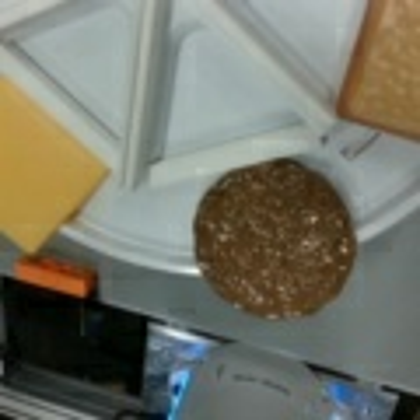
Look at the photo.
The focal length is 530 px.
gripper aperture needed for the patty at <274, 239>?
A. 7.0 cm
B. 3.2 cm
A.
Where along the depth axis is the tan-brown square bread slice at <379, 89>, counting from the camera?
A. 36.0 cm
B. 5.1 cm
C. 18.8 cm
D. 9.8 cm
C.
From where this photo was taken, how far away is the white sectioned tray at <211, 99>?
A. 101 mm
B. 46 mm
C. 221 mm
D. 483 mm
C.
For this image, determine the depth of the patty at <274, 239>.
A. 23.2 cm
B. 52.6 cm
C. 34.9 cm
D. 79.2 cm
A.
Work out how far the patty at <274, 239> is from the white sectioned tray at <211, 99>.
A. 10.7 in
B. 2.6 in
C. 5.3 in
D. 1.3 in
B.
